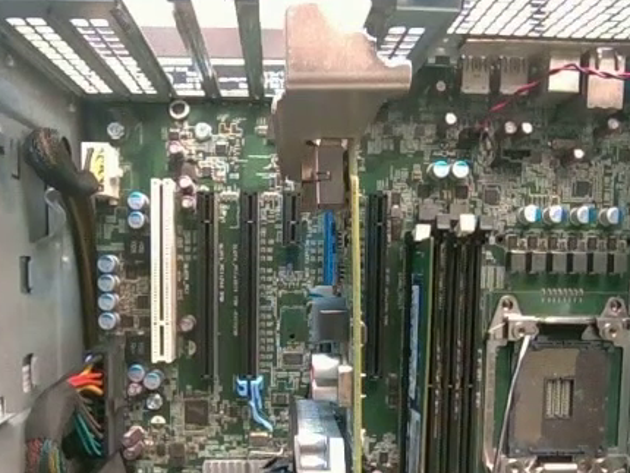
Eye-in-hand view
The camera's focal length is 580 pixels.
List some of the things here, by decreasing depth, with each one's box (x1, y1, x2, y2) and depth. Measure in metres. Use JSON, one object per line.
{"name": "black RAM slot", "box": [363, 193, 388, 379], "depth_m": 0.277}
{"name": "black RAM slot", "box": [196, 192, 218, 381], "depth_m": 0.273}
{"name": "black RAM slot", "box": [281, 193, 300, 246], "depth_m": 0.271}
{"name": "black RAM slot", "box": [237, 192, 259, 378], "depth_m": 0.270}
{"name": "white PCI slot", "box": [149, 179, 177, 363], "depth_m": 0.265}
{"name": "colorful wire bundle", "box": [67, 363, 104, 457], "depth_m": 0.250}
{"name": "black cable bundle", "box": [23, 127, 100, 349], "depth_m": 0.212}

